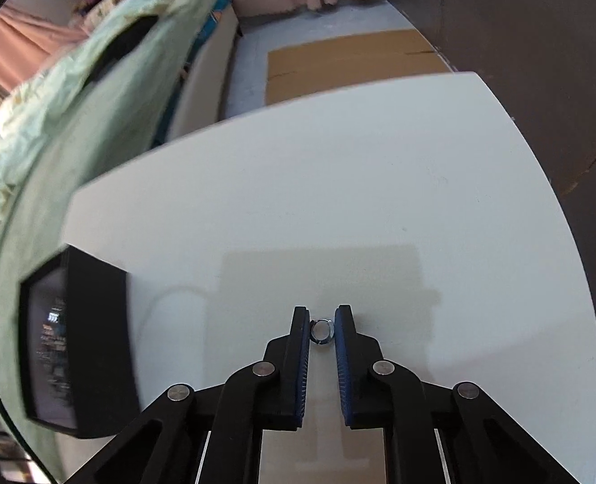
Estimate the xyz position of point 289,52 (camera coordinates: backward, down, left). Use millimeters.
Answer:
(-992, -814, 54)

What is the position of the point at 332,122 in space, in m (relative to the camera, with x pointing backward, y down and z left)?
(-0.183, -0.085, -0.023)

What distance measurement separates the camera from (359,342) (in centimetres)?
8.9

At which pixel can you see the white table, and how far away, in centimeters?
(338,187), 16.2 centimeters

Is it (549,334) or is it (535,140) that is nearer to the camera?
(549,334)

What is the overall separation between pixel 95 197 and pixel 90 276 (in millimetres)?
143

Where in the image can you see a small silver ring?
(321, 331)

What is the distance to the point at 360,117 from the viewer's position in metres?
0.178

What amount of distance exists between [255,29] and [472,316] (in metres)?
1.629

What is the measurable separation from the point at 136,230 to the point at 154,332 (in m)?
0.087

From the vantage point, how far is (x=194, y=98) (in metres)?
0.623

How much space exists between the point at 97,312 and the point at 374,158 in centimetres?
20.6

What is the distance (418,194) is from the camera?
14.6cm

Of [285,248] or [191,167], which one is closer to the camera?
[285,248]

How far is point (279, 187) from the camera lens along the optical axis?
0.573ft

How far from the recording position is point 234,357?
0.470 feet

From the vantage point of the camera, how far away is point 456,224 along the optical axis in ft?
0.436

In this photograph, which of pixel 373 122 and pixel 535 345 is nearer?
pixel 535 345

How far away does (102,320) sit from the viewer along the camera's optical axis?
14.5cm
